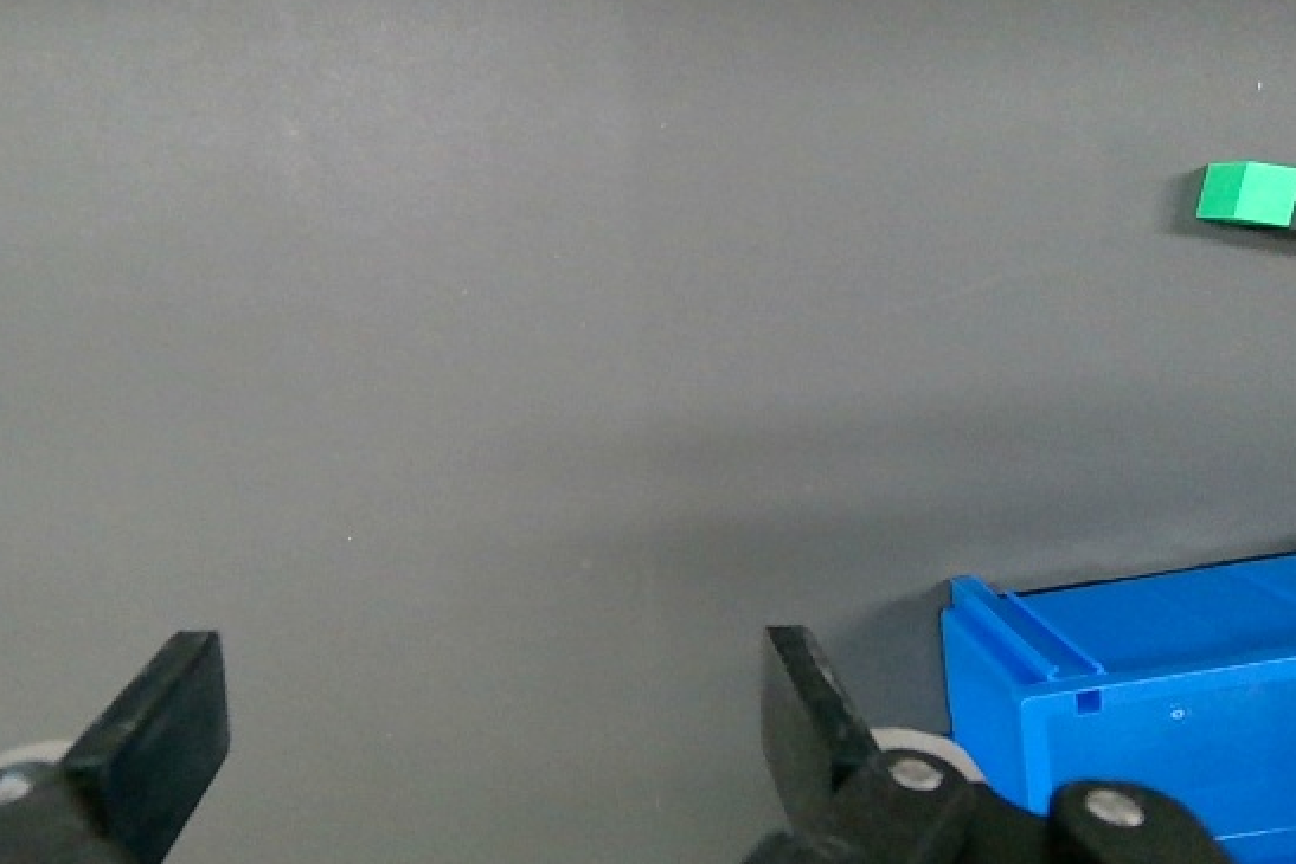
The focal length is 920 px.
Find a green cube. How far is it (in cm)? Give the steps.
Location: (1254, 192)
Endpoints: (1246, 223), (1255, 162)
Size in pixels = √((1255 - 1246)² + (223 - 162)²) = 62 px
Real size ≈ 3.7 cm
Distance from the camera = focal length · real size / size in pixels = 920 · 3.7 / 62 = 54.9 cm
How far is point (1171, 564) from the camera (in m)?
0.620
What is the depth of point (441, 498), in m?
0.613
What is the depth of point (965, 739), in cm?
60.3
